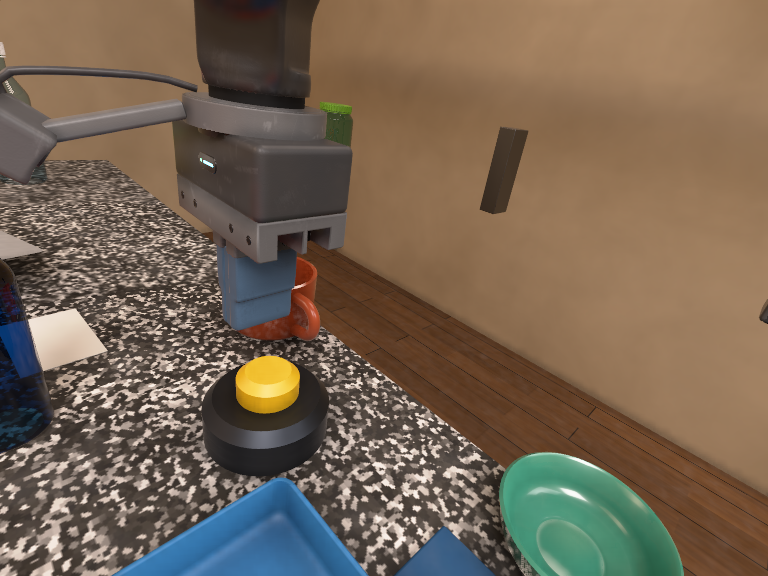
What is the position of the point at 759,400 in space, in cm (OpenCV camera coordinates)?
(116.6, 34.9, 125.8)

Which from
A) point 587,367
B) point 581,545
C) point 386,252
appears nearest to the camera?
point 581,545

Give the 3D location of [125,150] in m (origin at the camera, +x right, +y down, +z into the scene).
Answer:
(-1.347, -0.717, 2.112)

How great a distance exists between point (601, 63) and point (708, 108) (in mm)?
359

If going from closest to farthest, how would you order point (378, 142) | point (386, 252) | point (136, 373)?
point (136, 373) < point (378, 142) < point (386, 252)

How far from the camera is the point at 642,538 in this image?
0.807 feet

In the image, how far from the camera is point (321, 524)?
8.12 inches

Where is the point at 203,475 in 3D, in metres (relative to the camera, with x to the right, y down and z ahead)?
(-0.119, 0.123, 0.267)

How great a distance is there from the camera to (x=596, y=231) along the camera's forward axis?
148.5cm

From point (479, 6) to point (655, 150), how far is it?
0.889 m

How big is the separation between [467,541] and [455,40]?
6.262ft

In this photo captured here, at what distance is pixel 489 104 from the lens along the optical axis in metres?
1.668

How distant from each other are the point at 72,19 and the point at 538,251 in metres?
2.250

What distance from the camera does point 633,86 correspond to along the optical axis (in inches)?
51.52

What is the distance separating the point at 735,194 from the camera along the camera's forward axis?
3.909 feet

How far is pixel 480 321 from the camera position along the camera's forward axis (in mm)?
1942

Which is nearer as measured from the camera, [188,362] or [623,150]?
[188,362]

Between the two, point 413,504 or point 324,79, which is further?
point 324,79

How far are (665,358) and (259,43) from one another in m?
1.657

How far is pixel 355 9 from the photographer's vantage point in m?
2.063

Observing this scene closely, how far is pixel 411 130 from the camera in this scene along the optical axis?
1.982m

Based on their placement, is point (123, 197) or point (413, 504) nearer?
point (413, 504)

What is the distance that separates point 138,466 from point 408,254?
195.9 cm
